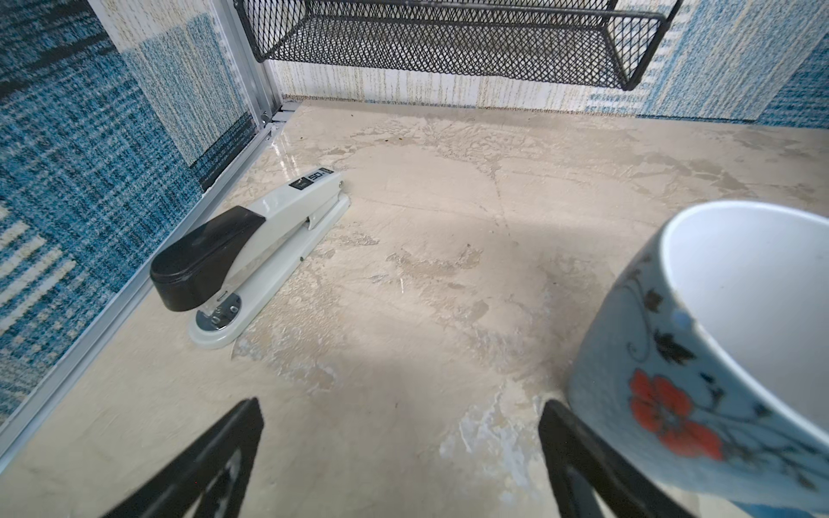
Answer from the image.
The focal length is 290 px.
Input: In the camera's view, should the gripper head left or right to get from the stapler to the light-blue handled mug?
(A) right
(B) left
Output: (A) right
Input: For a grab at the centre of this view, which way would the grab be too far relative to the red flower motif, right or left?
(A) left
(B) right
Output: (A) left
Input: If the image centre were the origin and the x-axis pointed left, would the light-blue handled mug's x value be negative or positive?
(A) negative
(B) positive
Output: (A) negative
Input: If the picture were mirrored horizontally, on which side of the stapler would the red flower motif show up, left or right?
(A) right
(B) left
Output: (B) left
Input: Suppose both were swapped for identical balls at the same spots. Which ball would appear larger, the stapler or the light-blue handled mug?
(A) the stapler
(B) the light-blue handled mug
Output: (B) the light-blue handled mug
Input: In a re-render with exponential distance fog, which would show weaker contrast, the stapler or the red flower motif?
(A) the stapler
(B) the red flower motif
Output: (A) the stapler
